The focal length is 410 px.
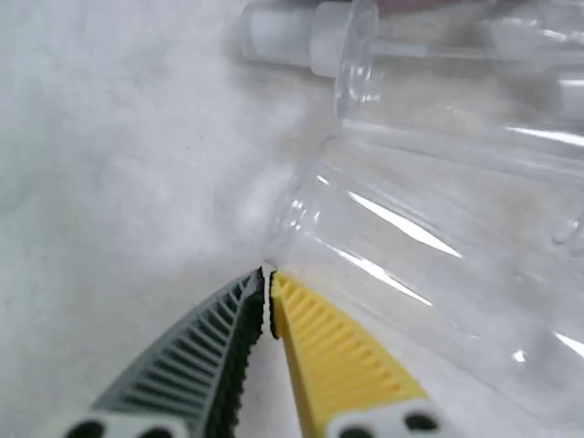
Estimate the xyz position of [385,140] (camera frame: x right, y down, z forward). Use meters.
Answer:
(0.033, -0.028, 0.147)

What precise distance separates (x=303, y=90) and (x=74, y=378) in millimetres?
134

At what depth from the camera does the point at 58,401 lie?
0.15 m

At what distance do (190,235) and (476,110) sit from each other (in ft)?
0.36

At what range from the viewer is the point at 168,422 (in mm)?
73

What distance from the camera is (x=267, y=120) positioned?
15.3 centimetres

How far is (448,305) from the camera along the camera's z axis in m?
0.14

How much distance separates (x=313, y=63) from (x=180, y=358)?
107mm

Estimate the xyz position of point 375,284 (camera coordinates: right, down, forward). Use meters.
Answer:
(0.028, 0.022, 0.140)

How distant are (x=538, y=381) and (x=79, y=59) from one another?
20.4 centimetres

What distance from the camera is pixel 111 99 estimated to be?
163 mm

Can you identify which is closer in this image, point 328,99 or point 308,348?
point 308,348

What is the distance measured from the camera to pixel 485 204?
0.14 m

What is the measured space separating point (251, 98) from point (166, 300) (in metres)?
0.08

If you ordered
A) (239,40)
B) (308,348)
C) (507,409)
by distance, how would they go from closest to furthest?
1. (308,348)
2. (507,409)
3. (239,40)

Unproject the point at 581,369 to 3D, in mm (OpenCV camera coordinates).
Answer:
(90, 46, 128)

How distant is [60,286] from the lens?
0.15 m

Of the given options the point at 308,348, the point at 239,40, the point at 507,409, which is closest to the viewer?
the point at 308,348

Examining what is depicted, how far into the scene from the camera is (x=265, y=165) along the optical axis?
0.494ft

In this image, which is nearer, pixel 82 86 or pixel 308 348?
pixel 308 348

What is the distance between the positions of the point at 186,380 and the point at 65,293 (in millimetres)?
92

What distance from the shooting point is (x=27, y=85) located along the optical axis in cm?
16.9
